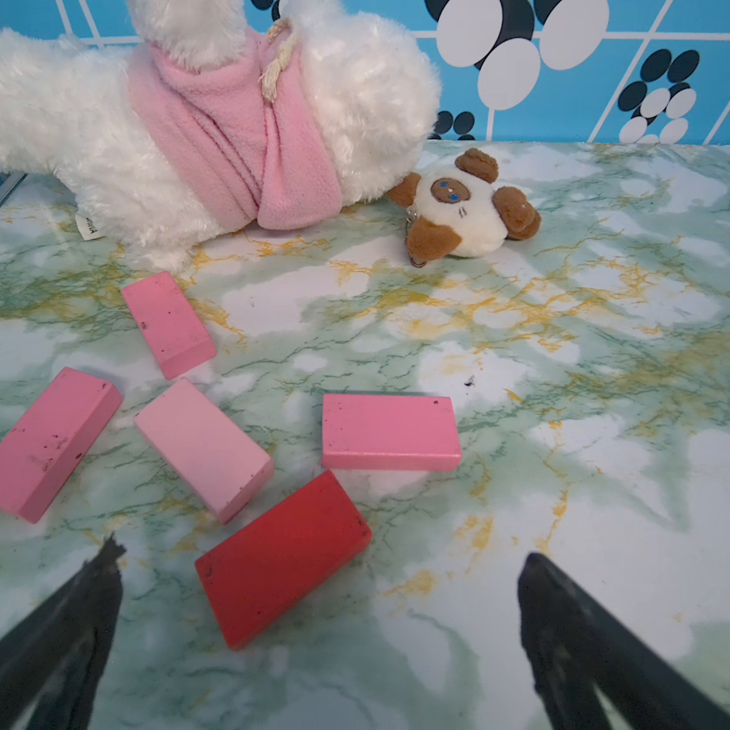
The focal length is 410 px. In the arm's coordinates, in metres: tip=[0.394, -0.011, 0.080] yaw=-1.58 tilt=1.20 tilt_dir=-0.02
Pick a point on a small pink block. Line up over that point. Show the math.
Small pink block: pixel (19, 480)
Where the gripper would land: (310, 633)
Error right in the picture ≈ -0.118 m
Error up in the picture ≈ 0.046 m
Picture right, in the arm's axes = (cos(yaw), sin(yaw)) = (cos(-1.58), sin(-1.58)) = (-0.009, -1.000)
Picture up, in the arm's axes = (-sin(yaw), cos(yaw)) = (1.000, -0.009)
Move = error right × picture right + error up × picture up = -0.118 × (-0.009, -1.000) + 0.046 × (1.000, -0.009) = (0.047, 0.118) m
Target = tip + move = (0.394, -0.011) + (0.047, 0.118) = (0.441, 0.107) m
Length of the move = √(0.047² + 0.118²) = 0.127 m
Lined up already (within 0.02 m)? 0.127 ≥ 0.02, so no
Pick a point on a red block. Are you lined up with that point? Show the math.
Red block: pixel (278, 558)
Where the gripper would land: (310, 633)
Error right in the picture ≈ -0.011 m
Error up in the picture ≈ 0.020 m
Picture right, in the arm's axes = (cos(yaw), sin(yaw)) = (cos(-1.58), sin(-1.58)) = (-0.009, -1.000)
Picture up, in the arm's axes = (-sin(yaw), cos(yaw)) = (1.000, -0.009)
Move = error right × picture right + error up × picture up = -0.011 × (-0.009, -1.000) + 0.020 × (1.000, -0.009) = (0.020, 0.011) m
Target = tip + move = (0.394, -0.011) + (0.020, 0.011) = (0.414, 0.000) m
Length of the move = √(0.020² + 0.011²) = 0.023 m
Lined up (within 0.02 m)? 0.023 ≥ 0.02, so no
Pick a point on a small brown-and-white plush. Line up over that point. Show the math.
Small brown-and-white plush: pixel (465, 214)
Where the gripper would land: (310, 633)
Error right in the picture ≈ 0.098 m
Error up in the picture ≈ 0.205 m
Picture right, in the arm's axes = (cos(yaw), sin(yaw)) = (cos(-1.58), sin(-1.58)) = (-0.009, -1.000)
Picture up, in the arm's axes = (-sin(yaw), cos(yaw)) = (1.000, -0.009)
Move = error right × picture right + error up × picture up = 0.098 × (-0.009, -1.000) + 0.205 × (1.000, -0.009) = (0.204, -0.100) m
Target = tip + move = (0.394, -0.011) + (0.204, -0.100) = (0.598, -0.111) m
Length of the move = √(0.204² + (-0.100)²) = 0.227 m
Lined up already (within 0.02 m)? 0.227 ≥ 0.02, so no
